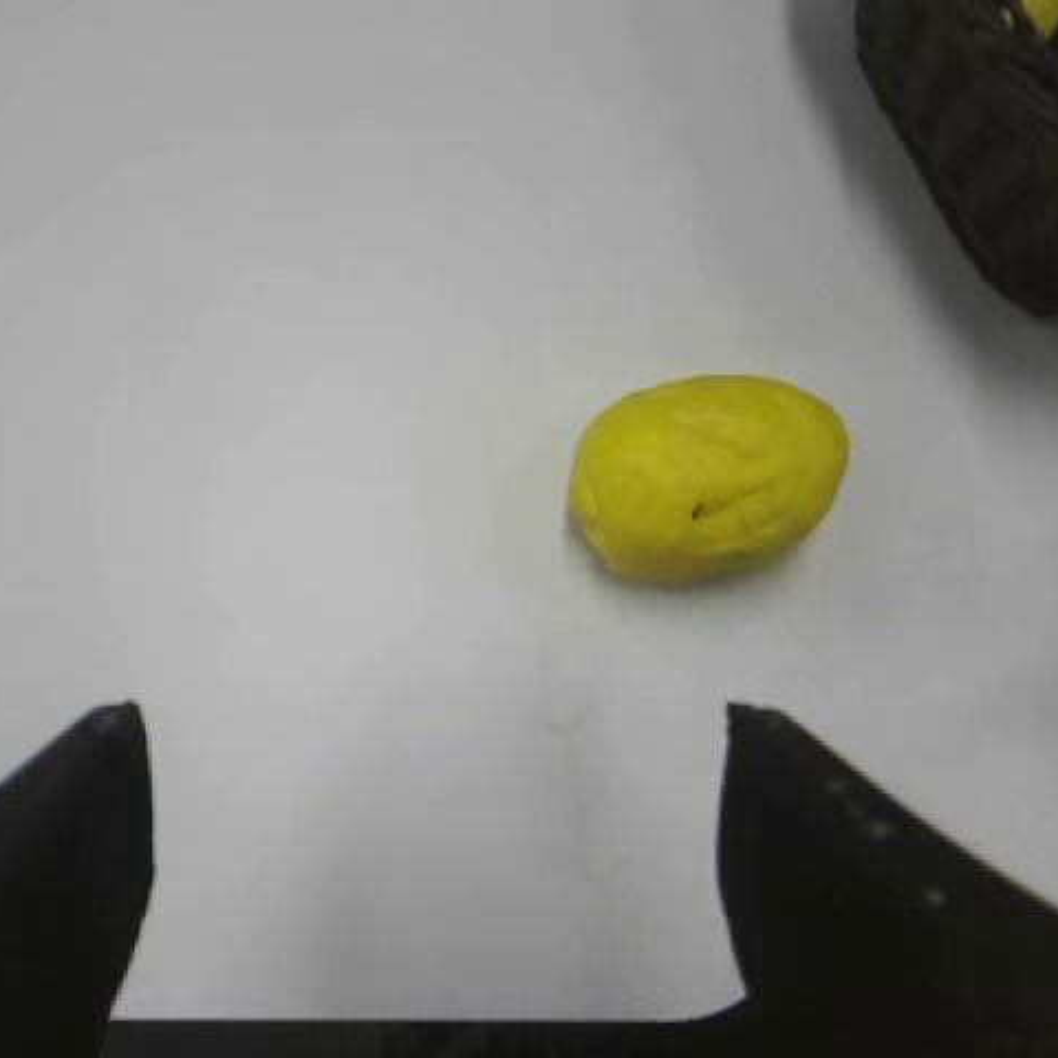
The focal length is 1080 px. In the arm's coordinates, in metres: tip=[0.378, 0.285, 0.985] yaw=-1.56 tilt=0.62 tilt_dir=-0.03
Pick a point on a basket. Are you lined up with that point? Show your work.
Basket: pixel (1008, 157)
Spot straight below the gripper: (404, 790)
Gap right in the picture ≈ 0.176 m
Gap up in the picture ≈ 0.184 m
Picture right, in the arm's axes = (cos(yaw), sin(yaw)) = (cos(-1.56), sin(-1.56)) = (0.011, -1.000)
Picture up, in the arm's axes = (-sin(yaw), cos(yaw)) = (1.000, 0.011)
Move = gap right · picture right + gap up · picture up = 0.176 · (0.011, -1.000) + 0.184 · (1.000, 0.011) = (0.186, -0.174) m
New position = tip + move = (0.378, 0.285) + (0.186, -0.174) = (0.564, 0.111) m
Length of the move = √(0.186² + (-0.174)²) = 0.255 m
Lined up (within 0.02 m)? 0.255 ≥ 0.02, so no
